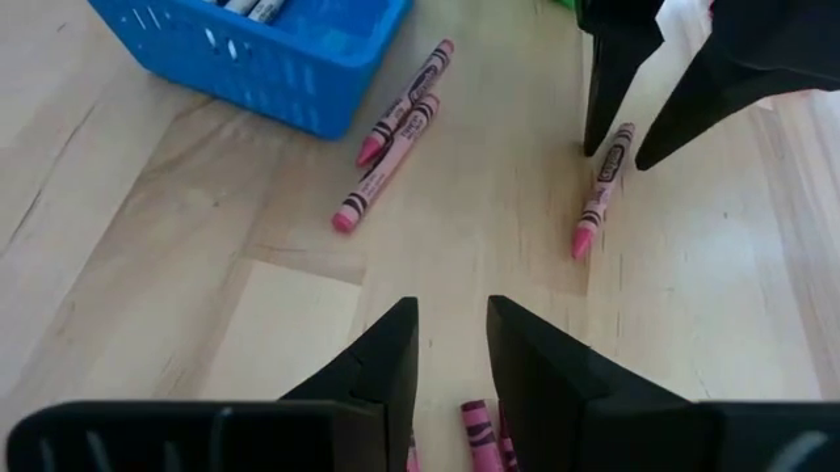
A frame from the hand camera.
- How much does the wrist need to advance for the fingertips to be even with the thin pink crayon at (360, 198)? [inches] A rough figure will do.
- 3in.
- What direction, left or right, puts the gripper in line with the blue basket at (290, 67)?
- Left.
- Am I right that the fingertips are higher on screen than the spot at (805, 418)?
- Yes.
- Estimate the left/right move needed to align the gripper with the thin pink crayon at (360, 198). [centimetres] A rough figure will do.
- 3cm to the left.
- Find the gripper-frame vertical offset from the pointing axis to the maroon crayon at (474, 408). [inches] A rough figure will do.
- 2in down.
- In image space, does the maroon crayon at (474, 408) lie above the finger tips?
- No.
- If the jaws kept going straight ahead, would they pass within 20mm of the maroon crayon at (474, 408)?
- No.
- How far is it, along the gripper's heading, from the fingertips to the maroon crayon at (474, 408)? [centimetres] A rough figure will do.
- 2cm.
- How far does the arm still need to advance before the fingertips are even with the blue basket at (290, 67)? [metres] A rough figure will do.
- 0.06m.
